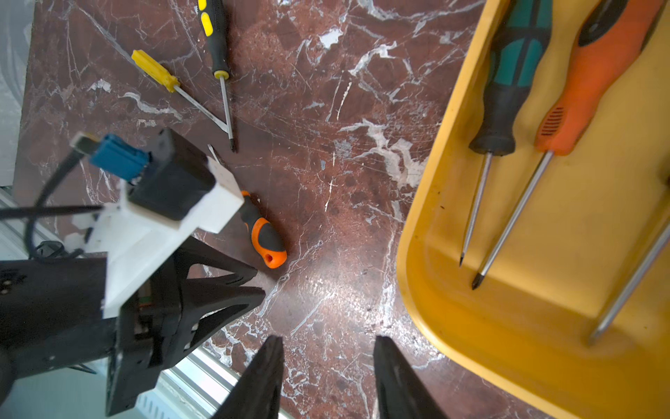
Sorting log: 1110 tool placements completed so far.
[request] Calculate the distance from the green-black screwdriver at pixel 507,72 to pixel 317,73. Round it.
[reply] around 6in
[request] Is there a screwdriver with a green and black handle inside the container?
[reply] Yes, a screwdriver with a green and black handle is inside the container.
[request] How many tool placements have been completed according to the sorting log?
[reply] According to the sorting log, 1110 tool placements have been completed.
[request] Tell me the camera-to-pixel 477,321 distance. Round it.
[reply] around 6in
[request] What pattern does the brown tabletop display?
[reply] A marbled pattern with pale veins
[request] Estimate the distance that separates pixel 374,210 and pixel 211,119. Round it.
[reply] around 8in
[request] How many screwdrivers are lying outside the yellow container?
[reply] Three screwdrivers
